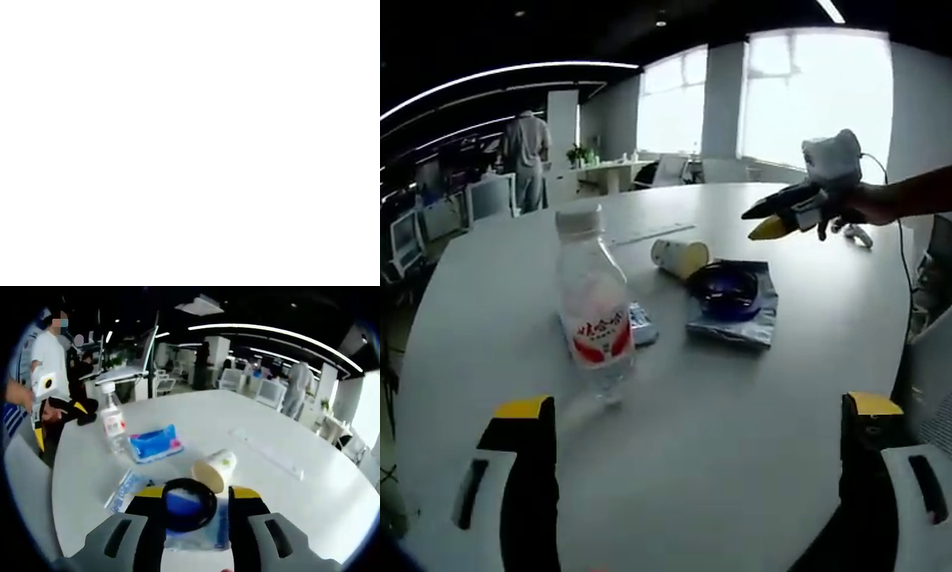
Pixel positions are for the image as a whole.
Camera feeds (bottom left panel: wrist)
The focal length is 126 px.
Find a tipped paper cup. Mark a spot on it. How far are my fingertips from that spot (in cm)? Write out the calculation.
Where the fingertips would meet: at (207, 482), depth ≈ 12.8 cm
Tipped paper cup: at (215, 470), depth ≈ 19.9 cm
Forward = object depth − fingertip depth = 19.9 − 12.8 = 7.1 cm
Right of the fingertips ≈ 2.0 cm
Down from the fingertips ≈ 0.9 cm
Distance = √(forward² + right² + down²) = √(7.1² + 2.0² + 0.9²) = 7.4 cm
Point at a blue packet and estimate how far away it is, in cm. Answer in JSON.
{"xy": [195, 533], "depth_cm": 14.7}
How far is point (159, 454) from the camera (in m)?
0.29
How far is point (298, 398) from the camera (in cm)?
179.2
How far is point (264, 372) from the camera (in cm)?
259.8
